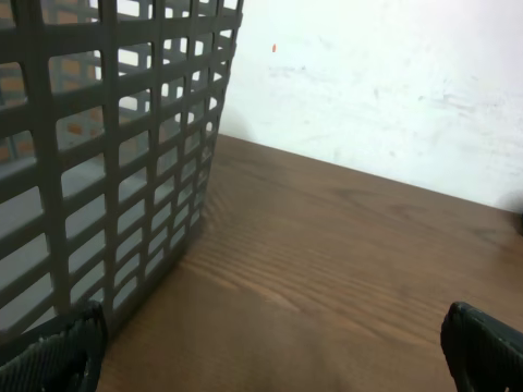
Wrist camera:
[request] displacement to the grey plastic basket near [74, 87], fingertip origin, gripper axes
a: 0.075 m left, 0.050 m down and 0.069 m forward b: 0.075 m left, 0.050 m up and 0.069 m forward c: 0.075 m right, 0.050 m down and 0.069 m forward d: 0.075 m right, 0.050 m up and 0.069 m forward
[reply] b
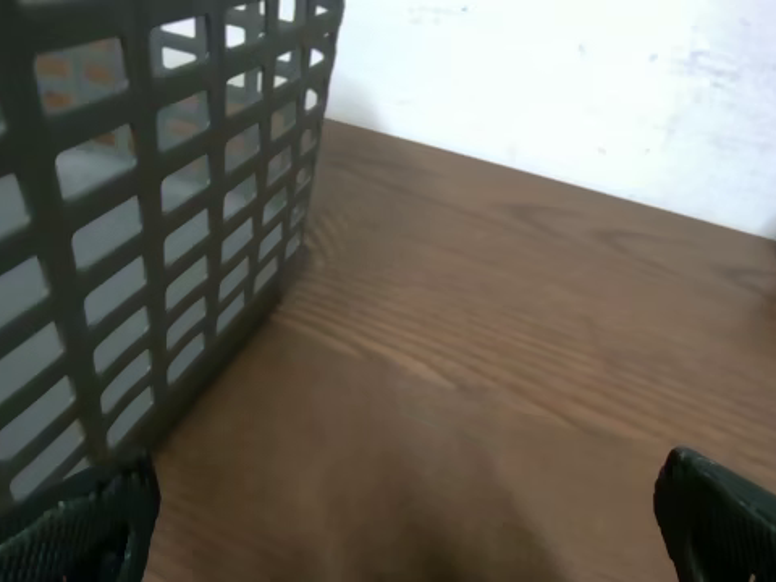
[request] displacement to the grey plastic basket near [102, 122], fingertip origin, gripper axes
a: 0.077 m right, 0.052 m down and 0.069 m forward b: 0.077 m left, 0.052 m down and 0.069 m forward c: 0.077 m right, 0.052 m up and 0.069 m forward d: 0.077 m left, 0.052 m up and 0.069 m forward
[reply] d
